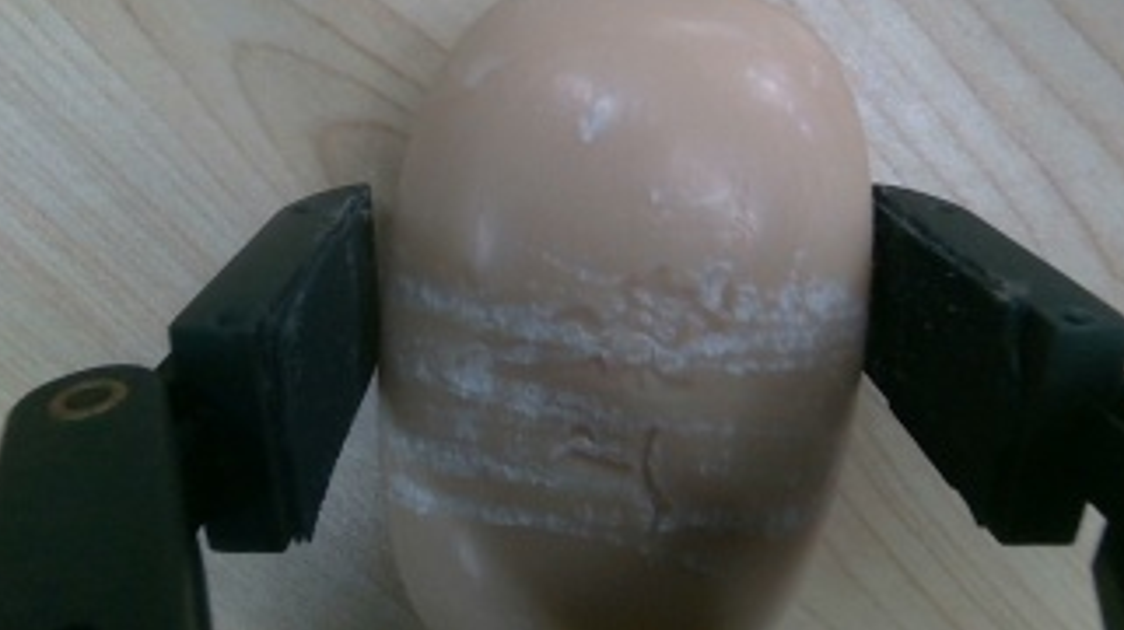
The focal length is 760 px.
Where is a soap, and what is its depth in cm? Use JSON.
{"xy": [628, 253], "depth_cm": 6.9}
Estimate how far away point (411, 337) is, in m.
0.075
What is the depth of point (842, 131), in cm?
7.7
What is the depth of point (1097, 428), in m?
0.066
